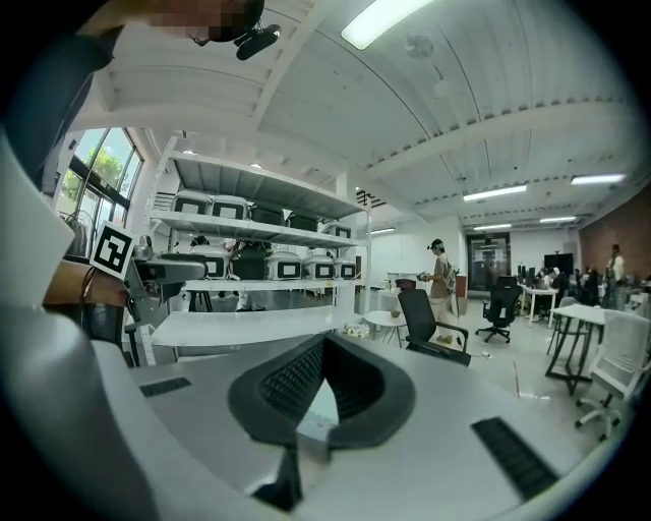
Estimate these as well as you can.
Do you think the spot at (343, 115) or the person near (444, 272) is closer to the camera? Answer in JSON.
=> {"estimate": "spot at (343, 115)"}
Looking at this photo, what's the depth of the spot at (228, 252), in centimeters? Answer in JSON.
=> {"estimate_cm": 106.0}
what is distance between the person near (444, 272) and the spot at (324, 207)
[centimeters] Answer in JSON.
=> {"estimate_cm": 199.4}
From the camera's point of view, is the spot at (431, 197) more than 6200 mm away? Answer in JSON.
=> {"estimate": false}
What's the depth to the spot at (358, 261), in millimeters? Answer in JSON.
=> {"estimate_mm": 4873}
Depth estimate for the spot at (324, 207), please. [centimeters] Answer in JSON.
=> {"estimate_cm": 170.9}
